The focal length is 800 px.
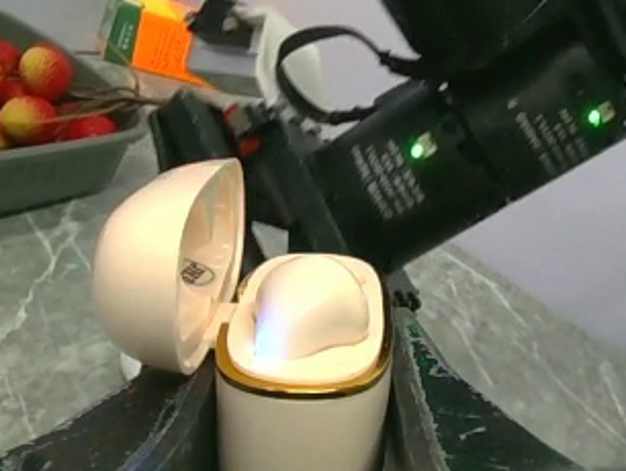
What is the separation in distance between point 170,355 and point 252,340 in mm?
10

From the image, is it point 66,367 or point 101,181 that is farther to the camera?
point 101,181

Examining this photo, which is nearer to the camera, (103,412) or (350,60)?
(103,412)

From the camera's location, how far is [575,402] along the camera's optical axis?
2.101 ft

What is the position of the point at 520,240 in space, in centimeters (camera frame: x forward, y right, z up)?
(82.6, 21.6, -0.5)

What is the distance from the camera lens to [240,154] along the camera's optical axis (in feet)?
0.962

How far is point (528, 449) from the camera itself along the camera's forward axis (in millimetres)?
83

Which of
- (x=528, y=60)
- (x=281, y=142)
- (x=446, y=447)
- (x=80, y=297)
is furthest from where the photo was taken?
(x=80, y=297)

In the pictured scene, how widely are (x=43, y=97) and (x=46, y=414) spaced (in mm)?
276

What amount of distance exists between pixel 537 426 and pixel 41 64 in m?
0.459

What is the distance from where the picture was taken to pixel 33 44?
70.7 cm

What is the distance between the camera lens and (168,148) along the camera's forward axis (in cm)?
27.6

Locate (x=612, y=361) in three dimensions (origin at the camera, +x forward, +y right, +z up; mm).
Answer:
(731, 278, -117)

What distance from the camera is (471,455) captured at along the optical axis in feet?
0.266

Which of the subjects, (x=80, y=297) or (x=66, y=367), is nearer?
(x=66, y=367)

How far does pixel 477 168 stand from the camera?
0.274 meters

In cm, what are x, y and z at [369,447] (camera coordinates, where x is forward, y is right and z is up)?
(9.8, 0.7, -2.6)

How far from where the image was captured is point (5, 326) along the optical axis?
1.558 feet

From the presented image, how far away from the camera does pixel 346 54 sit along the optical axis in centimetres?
90.2

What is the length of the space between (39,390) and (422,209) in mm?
263

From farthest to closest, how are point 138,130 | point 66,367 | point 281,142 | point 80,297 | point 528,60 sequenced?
point 138,130, point 80,297, point 66,367, point 281,142, point 528,60

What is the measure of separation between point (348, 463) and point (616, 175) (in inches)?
28.70

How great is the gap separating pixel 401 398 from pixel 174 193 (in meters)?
0.039
